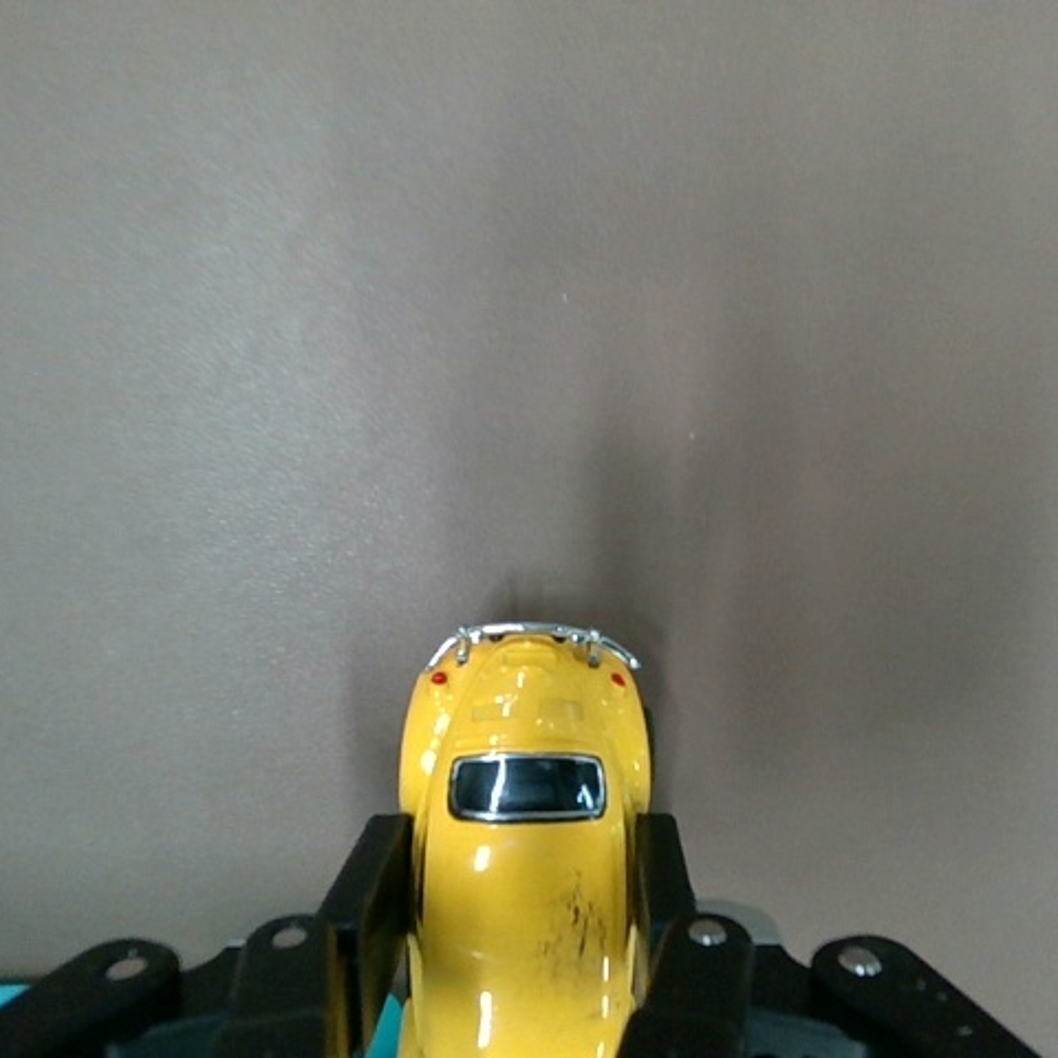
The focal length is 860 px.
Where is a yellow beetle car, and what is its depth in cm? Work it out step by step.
Pixel: (525, 748)
Edges: (413, 840), (633, 840)
Size in the image = 633 - 413 = 220 px
Actual size ≈ 3.8 cm
Distance = focal length * actual size / size in the image = 860 * 3.8 / 220 = 14.9 cm
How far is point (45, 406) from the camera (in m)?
0.181
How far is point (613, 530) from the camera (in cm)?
19.2
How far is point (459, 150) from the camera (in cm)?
18.1
